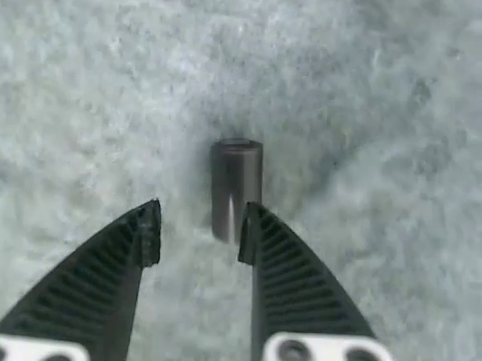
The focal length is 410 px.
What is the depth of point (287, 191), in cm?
15.6
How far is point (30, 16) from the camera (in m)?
0.136
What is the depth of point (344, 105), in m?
0.148
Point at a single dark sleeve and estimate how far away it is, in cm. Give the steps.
Pixel: (235, 181)
Edge pixels: (236, 138), (236, 242)
Span in the image = 242 - 138 = 104 px
Actual span ≈ 3.8 cm
Distance = focal length × actual span / span in the image = 410 × 3.8 / 104 = 15.0 cm
